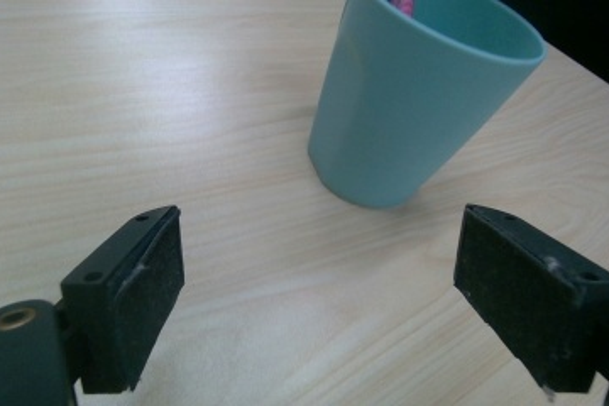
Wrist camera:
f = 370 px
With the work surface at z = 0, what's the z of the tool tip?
I'd estimate 6.1 cm.
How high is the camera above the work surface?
The camera is at 14.8 cm.
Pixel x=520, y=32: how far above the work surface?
It's 9.7 cm up.
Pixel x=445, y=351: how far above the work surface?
Its height is 0.0 cm.
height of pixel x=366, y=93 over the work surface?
Its height is 6.6 cm.
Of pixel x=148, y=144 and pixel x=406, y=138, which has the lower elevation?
Pixel x=148, y=144 is lower.
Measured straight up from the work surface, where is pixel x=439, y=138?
Its height is 6.1 cm.
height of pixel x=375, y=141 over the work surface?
Its height is 4.7 cm.
